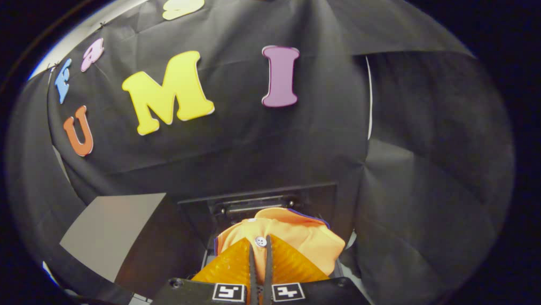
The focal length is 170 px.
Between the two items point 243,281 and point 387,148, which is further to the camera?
point 387,148

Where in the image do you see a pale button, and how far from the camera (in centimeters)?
(261, 241), 12.0 centimeters

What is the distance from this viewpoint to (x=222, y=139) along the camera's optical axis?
674 millimetres

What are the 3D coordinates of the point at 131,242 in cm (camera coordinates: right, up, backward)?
(-27.4, -19.4, -20.2)

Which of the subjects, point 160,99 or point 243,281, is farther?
point 160,99

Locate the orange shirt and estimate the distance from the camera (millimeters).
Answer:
[290, 236], 132 millimeters

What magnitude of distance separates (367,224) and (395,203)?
0.209 meters

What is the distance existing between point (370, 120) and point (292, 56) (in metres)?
0.410

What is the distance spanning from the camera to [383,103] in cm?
50.0

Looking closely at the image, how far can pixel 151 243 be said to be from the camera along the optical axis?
261 millimetres

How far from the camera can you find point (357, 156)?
2.119ft

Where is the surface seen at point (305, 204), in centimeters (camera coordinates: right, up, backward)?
(7.0, -11.7, -32.3)

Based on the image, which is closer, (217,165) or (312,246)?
(312,246)

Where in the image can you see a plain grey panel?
[111,230]

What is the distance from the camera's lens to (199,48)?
0.480m

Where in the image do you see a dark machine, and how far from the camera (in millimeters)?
(258, 201), 321 millimeters

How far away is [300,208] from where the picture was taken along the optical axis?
1.067 feet

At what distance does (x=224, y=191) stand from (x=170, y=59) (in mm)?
722

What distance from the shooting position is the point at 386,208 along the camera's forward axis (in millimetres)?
537

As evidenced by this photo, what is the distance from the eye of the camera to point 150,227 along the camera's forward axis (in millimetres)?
281

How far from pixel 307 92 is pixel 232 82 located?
295 millimetres
